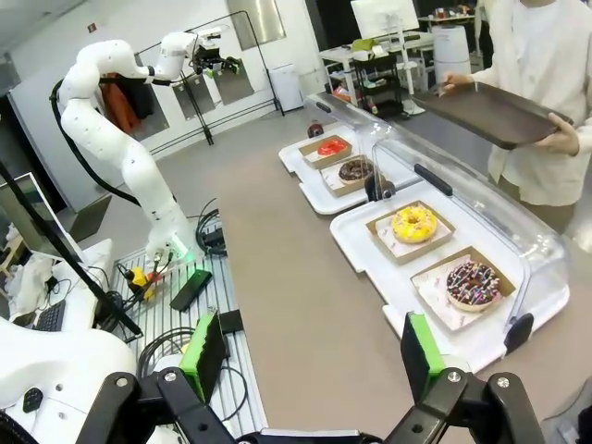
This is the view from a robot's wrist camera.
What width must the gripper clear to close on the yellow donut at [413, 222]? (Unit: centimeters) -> 9 cm
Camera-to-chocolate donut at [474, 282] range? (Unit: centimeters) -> 50 cm
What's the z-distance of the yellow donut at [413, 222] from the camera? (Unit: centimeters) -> 68 cm
